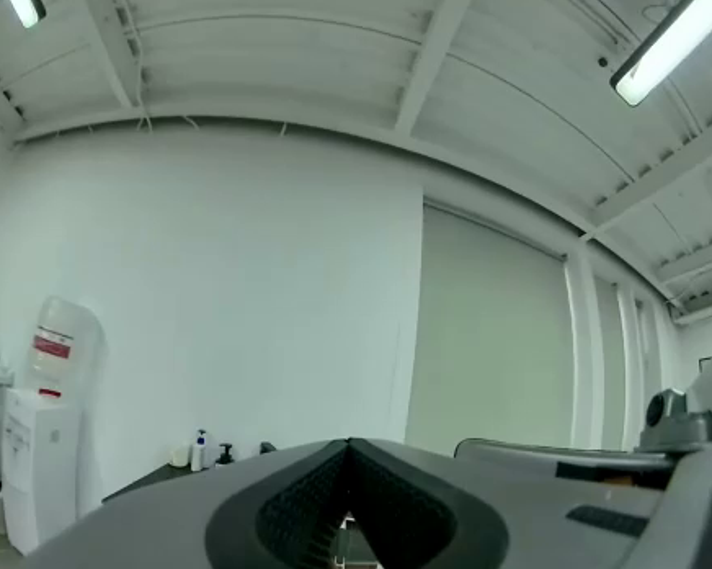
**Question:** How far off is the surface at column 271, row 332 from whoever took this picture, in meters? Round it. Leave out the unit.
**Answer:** 1.0

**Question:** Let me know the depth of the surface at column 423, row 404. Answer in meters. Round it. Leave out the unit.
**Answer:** 1.2

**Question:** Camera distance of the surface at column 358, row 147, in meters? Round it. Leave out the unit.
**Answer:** 1.6

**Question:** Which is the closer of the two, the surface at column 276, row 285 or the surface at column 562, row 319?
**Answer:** surface at column 276, row 285

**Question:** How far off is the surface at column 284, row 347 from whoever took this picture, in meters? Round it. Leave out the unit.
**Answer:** 1.0

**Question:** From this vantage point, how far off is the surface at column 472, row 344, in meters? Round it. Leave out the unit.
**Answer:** 1.4

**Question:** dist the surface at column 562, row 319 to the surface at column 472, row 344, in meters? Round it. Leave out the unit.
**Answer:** 1.0

